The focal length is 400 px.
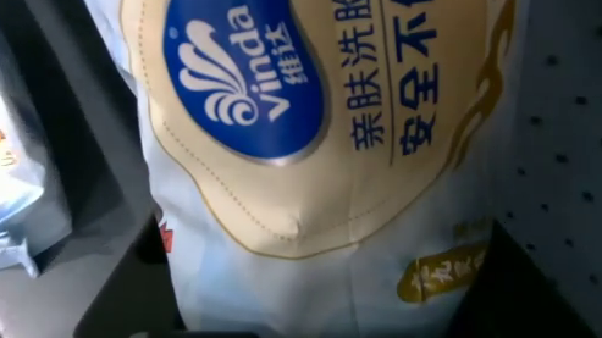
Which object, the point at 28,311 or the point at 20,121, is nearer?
the point at 20,121

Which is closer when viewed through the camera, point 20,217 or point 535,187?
point 20,217

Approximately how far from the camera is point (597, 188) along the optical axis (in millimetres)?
243

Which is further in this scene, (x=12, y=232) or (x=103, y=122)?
(x=103, y=122)

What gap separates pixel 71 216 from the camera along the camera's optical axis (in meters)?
0.264

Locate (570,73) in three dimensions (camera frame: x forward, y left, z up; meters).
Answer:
(0.228, -0.149, 0.053)

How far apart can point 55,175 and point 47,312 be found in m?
0.105

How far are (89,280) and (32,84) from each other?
14.6cm

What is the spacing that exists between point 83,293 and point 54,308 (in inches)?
0.72

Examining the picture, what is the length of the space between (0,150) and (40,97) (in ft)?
0.410

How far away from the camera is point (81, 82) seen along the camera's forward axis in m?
0.288

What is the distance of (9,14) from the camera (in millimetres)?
283

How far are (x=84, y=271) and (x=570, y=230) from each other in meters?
0.317

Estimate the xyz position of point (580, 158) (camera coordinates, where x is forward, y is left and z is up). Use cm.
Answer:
(24.4, -16.4, 0.7)

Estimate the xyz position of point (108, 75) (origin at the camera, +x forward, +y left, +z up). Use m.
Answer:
(0.295, 0.147, 0.072)

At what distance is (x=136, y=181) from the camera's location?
28.6cm

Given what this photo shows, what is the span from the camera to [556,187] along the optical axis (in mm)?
262

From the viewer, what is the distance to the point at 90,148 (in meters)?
0.279

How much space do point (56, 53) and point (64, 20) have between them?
2.9cm

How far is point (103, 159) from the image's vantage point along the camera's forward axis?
0.920 ft

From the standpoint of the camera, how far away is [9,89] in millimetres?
189
